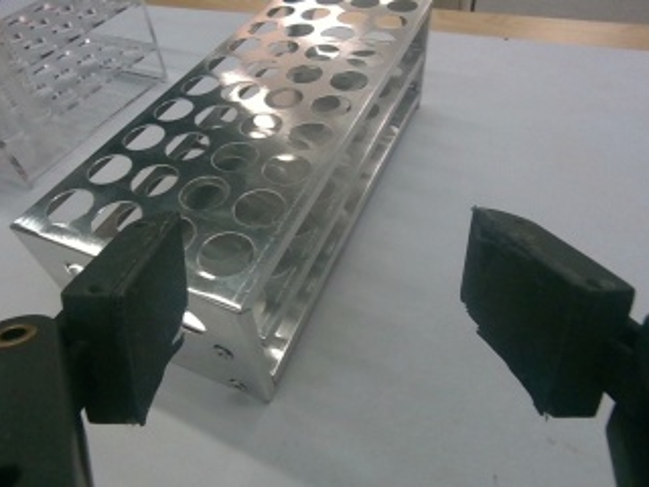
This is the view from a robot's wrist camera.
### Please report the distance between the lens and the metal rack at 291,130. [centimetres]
about 18.8 centimetres

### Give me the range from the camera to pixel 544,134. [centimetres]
about 30.4 centimetres

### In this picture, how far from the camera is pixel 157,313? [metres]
about 0.082 metres

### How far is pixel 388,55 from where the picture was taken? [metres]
about 0.228 metres

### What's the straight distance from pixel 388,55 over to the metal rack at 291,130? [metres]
about 0.078 metres

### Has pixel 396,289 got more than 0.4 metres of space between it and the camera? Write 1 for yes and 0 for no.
0

